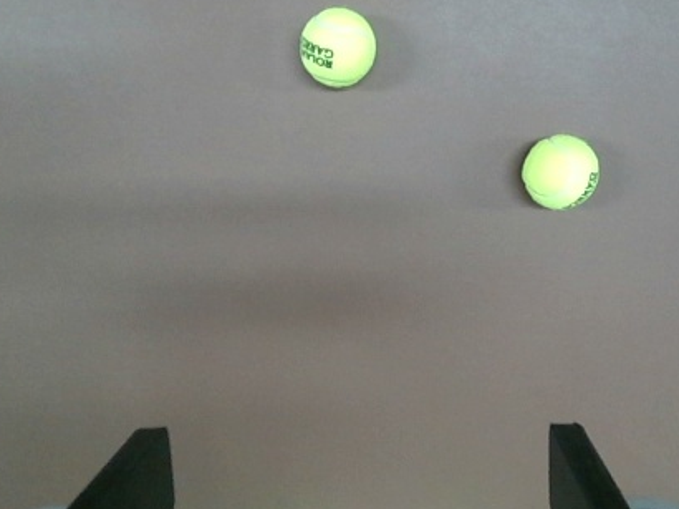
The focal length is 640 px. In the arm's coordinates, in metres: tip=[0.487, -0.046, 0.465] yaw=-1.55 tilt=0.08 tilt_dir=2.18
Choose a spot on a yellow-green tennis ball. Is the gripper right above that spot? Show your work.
Yellow-green tennis ball: at (338, 43)
Where the gripper would land: (417, 188)
Offset right in the picture ≈ -0.065 m
Offset up in the picture ≈ 0.132 m
Picture right, in the arm's axes = (cos(yaw), sin(yaw)) = (cos(-1.55), sin(-1.55)) = (0.021, -1.000)
Picture up, in the arm's axes = (-sin(yaw), cos(yaw)) = (1.000, 0.021)
Move = offset right * picture right + offset up * picture up = -0.065 * (0.021, -1.000) + 0.132 * (1.000, 0.021) = (0.131, 0.068) m
Goal = tip + move = (0.487, -0.046) + (0.131, 0.068) = (0.618, 0.022) m
Distance to move = sqrt(0.131^2 + 0.068^2) = 0.148 m
Lined up (within 0.02 m)? 0.148 >= 0.02, so no
